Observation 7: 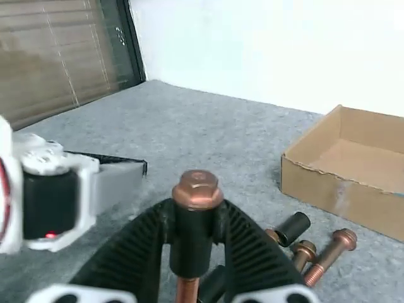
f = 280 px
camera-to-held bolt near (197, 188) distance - 11.4 centimetres.
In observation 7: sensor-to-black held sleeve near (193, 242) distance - 11.8 centimetres.
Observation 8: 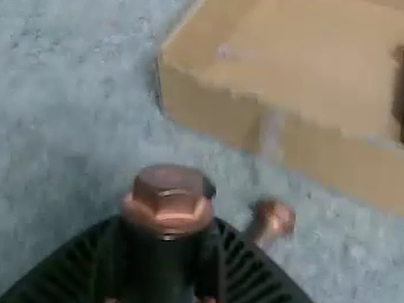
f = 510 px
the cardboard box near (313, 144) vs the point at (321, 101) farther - The point at (321, 101).
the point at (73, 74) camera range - 31.8 centimetres.
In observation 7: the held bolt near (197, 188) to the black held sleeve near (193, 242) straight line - 2.4 centimetres.
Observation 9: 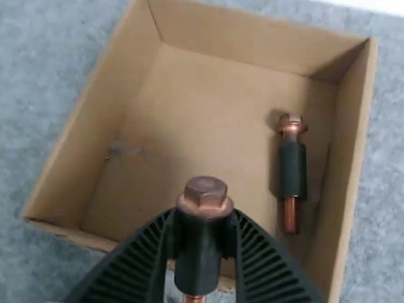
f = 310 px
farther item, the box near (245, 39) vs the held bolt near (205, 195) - The box.
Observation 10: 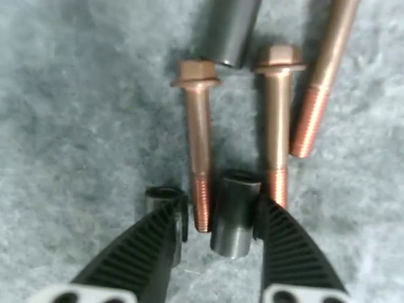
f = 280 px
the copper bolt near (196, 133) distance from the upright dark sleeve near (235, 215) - 3.7 centimetres.
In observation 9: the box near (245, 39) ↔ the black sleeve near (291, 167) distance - 9.2 centimetres.
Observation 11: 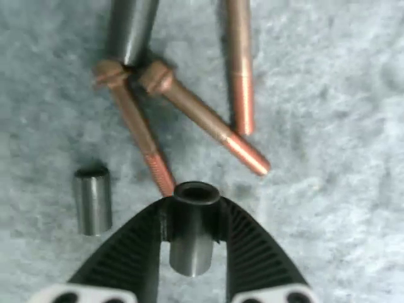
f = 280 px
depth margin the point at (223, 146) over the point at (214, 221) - 3.0 centimetres.
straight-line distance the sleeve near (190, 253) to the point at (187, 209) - 2.0 centimetres.
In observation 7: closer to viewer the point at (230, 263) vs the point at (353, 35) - The point at (230, 263).
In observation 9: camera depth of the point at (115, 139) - 22.2 centimetres.
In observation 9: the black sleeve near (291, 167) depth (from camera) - 19.2 centimetres.
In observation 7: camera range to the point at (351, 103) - 45.1 centimetres.
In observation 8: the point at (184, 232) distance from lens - 11.4 centimetres.
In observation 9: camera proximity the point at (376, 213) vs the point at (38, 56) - The point at (376, 213).
